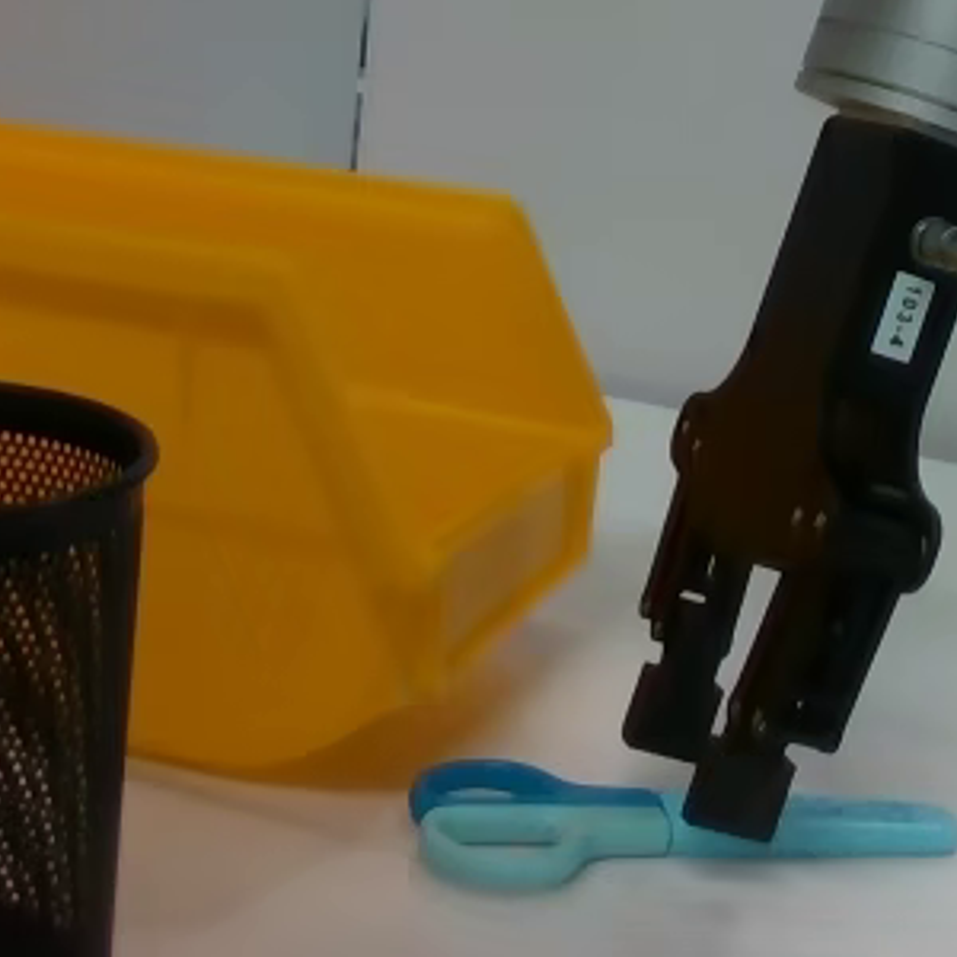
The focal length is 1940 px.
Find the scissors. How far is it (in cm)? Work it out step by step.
Pixel: (677, 821)
Endpoints: (414, 818), (923, 858)
Apparent span = √((923 - 414)² + (858 - 818)²) = 511 px
True span ≈ 11.5 cm
Distance from the camera = focal length × true span / apparent span = 1940 × 11.5 / 511 = 43.7 cm
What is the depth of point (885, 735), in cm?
50.2
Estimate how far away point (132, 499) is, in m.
0.31
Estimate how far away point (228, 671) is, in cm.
42.9
